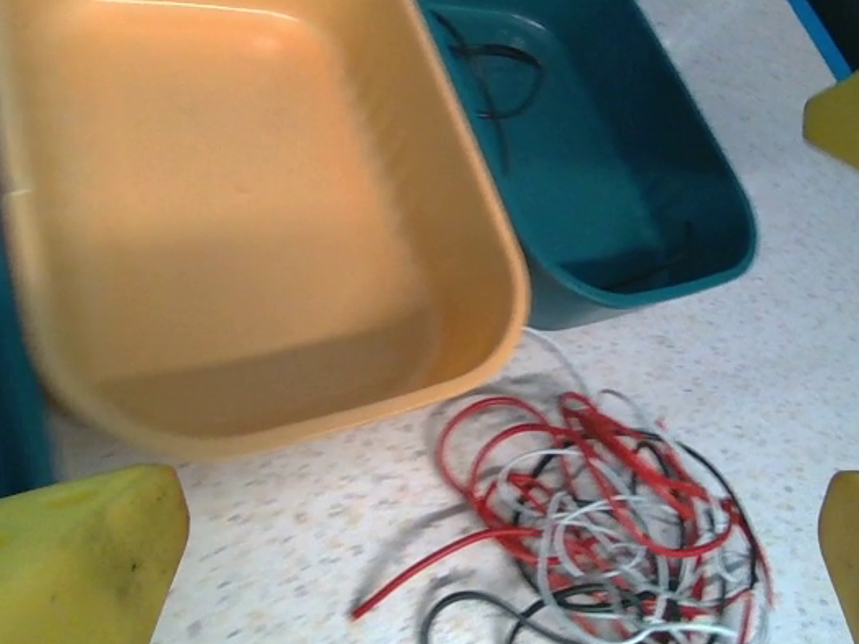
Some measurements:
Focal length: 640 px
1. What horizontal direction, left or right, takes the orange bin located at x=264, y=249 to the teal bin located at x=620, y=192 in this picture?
right
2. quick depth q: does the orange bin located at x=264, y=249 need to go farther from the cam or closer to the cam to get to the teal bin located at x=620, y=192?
farther
